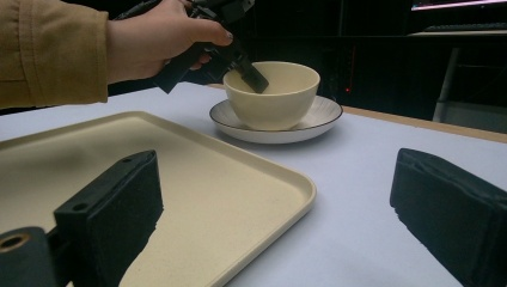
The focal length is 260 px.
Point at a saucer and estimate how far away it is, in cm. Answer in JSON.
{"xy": [327, 110], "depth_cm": 36.8}
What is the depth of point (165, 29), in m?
0.254
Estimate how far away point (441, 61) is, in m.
1.319
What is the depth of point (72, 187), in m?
0.250
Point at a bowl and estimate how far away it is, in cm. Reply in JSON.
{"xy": [269, 110], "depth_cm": 31.0}
